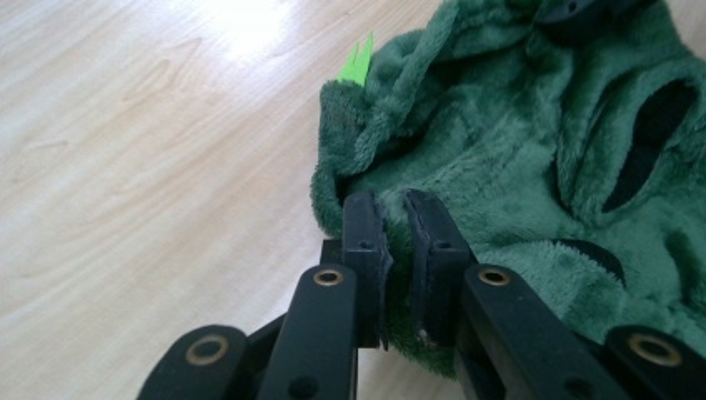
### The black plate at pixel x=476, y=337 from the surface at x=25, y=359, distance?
No black plate visible.

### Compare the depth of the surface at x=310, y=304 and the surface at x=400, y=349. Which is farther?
The surface at x=400, y=349.

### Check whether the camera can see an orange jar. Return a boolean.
False

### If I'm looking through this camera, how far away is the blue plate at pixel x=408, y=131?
Not visible.

